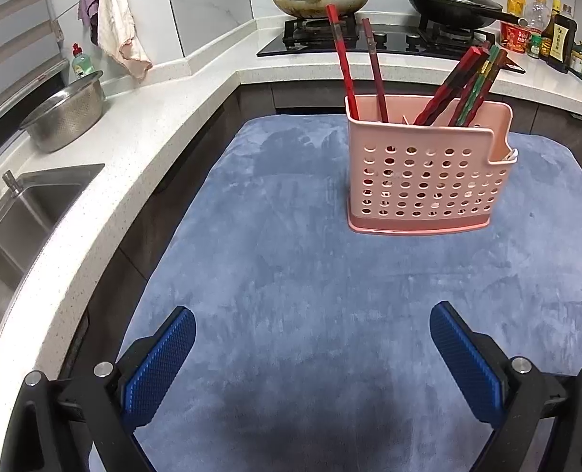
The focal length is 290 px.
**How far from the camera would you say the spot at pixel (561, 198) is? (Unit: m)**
0.310 m

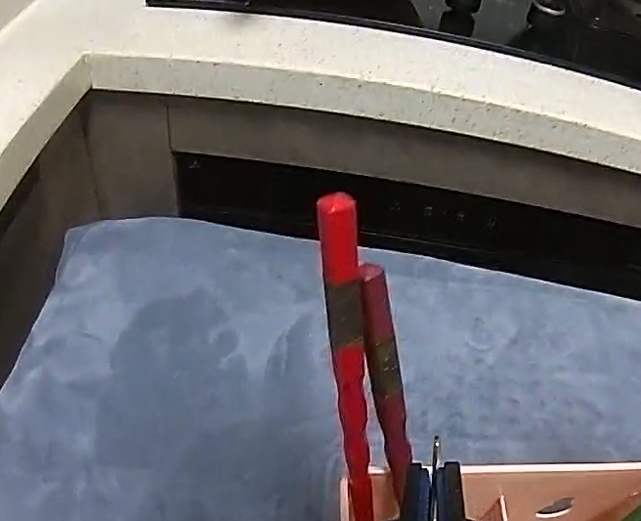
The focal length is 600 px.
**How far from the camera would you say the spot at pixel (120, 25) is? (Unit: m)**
0.552 m

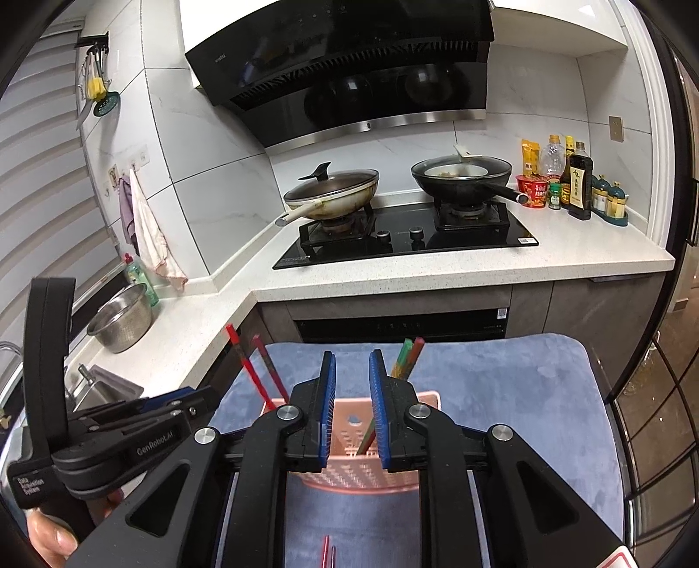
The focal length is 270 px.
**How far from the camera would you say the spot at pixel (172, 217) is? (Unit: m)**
0.636 m

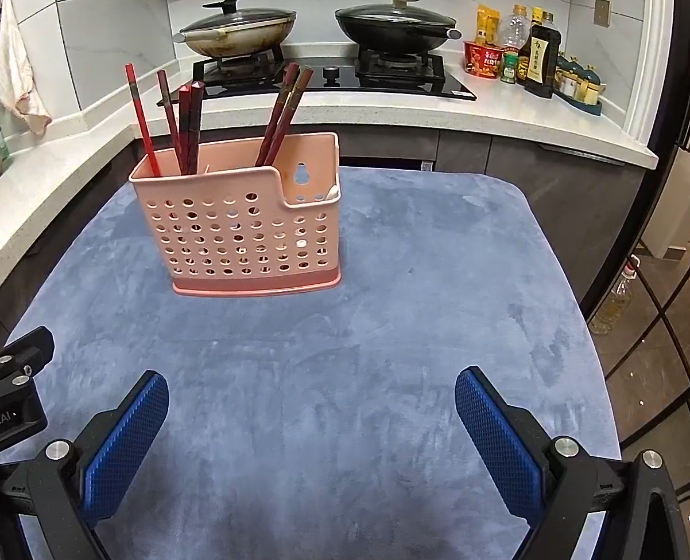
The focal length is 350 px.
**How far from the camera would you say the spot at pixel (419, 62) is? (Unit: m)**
0.816 m

